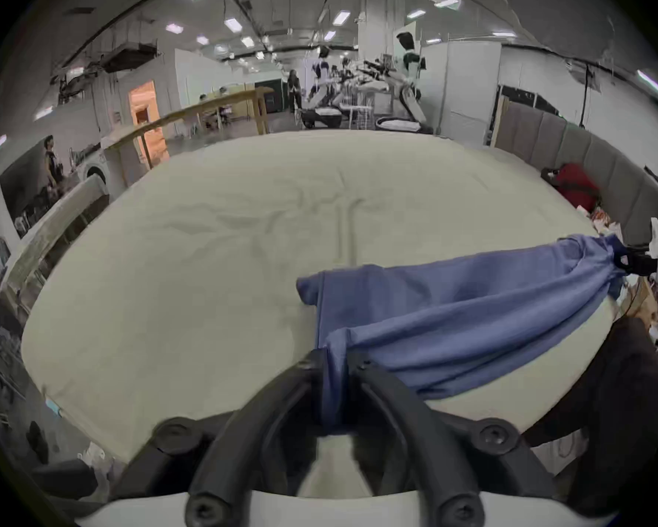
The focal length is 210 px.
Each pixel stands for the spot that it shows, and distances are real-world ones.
Can you estimate how far point column 322, row 116 is from point column 316, row 311? Spell it out.
three thousand seven hundred forty-nine millimetres

What's the camera depth reading for point column 261, row 264? Spell it out.
two hundred thirty-two millimetres

Next, the distance between point column 279, row 289 and point column 390, row 196. Spell it out.
two hundred fifty-three millimetres

whats closer to the camera point column 406, row 188 or point column 322, row 116
point column 406, row 188

Distance of point column 316, row 311 from the lens? Spell it out.
one hundred eighty-six millimetres

How far from the camera would you say point column 465, row 135 is? Spell it out.
two thousand two hundred six millimetres

How much distance separates the camera from point column 390, row 196? Spell it out.
three hundred forty-five millimetres

